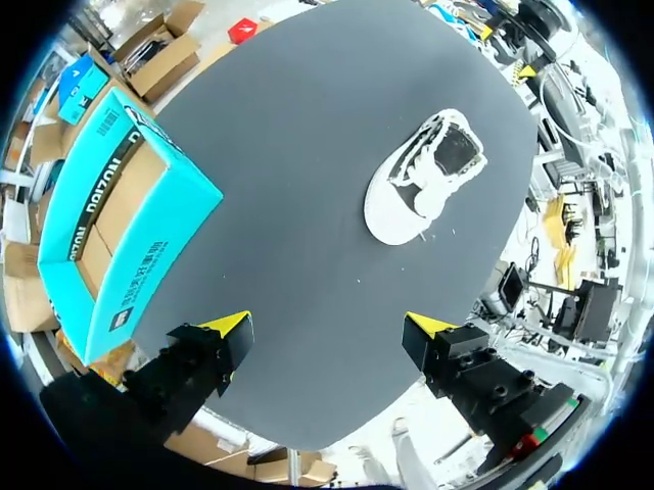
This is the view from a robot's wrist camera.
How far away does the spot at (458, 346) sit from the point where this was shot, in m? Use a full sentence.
Along the camera's viewing axis, the spot at (458, 346) is 0.065 metres out.
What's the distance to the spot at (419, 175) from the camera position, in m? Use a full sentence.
Looking through the camera, the spot at (419, 175) is about 0.235 metres away.
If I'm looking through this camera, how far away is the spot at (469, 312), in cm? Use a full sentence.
From the viewpoint of this photo, the spot at (469, 312) is 33.6 centimetres away.
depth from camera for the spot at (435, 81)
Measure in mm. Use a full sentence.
The estimated depth of the spot at (435, 81) from the camera is 321 millimetres.
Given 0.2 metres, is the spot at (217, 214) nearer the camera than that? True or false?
false
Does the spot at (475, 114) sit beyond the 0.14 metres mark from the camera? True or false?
true
